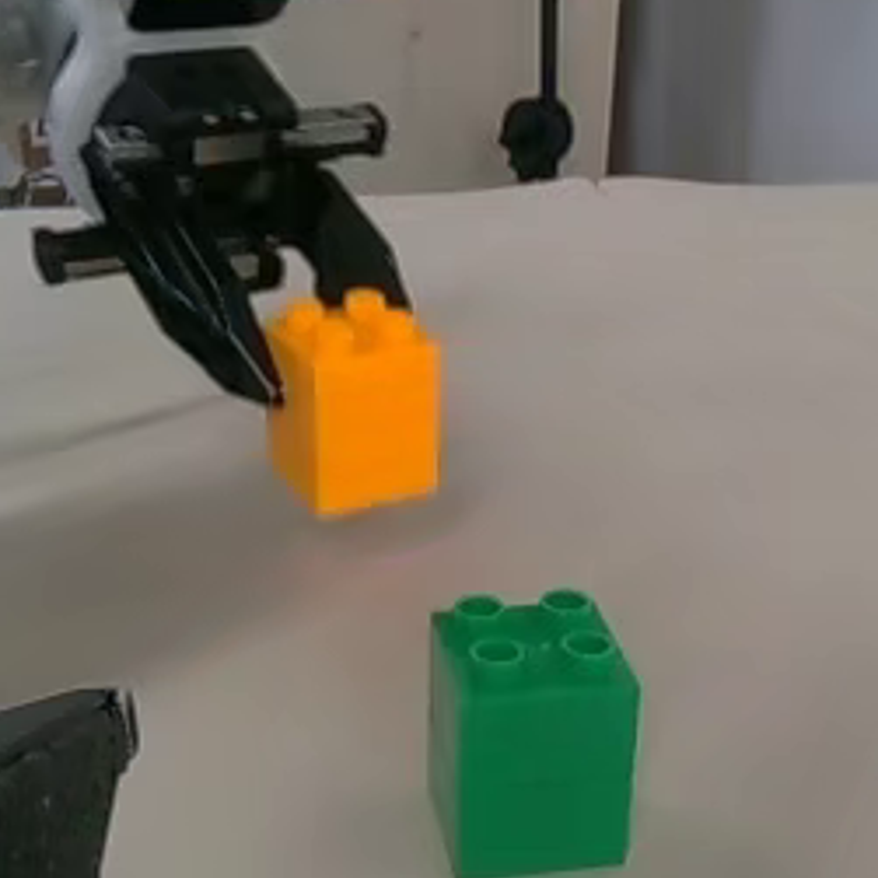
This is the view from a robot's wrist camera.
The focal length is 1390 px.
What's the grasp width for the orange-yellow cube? 4 cm
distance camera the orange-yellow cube 32 cm
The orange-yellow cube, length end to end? 5 cm
